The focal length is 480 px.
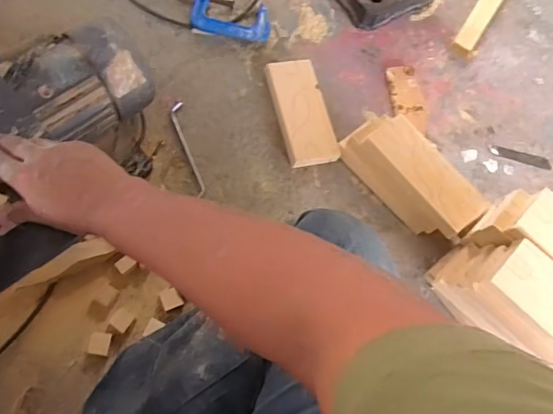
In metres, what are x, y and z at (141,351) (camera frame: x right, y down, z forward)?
(-0.173, 0.181, 0.600)

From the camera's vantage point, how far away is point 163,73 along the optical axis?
75.4cm

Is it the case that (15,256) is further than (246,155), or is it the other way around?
(246,155)

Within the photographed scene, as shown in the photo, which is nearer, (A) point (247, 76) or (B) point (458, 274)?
(B) point (458, 274)

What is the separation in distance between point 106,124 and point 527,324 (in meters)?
0.560

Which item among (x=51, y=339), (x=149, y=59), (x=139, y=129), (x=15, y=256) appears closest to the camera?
(x=15, y=256)

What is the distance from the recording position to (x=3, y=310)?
23.92 inches

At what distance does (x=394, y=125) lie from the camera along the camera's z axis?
71.7cm

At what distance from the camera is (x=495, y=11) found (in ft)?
2.931

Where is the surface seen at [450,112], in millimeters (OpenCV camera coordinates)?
(286, -160, 833)

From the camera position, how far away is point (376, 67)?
0.842 m

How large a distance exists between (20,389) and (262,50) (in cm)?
61.8

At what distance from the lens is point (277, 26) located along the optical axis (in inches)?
32.02

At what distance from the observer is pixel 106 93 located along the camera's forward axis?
586 mm

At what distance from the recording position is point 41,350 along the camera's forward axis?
24.00 inches

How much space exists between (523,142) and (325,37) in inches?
14.53

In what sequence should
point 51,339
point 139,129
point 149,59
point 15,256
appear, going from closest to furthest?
1. point 15,256
2. point 51,339
3. point 139,129
4. point 149,59

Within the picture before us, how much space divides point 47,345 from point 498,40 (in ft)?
2.922

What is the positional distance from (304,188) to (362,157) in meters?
0.098

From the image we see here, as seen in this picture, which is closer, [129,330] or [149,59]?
[129,330]

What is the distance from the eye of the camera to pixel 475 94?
851 mm

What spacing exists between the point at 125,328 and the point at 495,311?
459 millimetres

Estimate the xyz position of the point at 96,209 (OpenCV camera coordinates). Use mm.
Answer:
(-163, 2, 415)
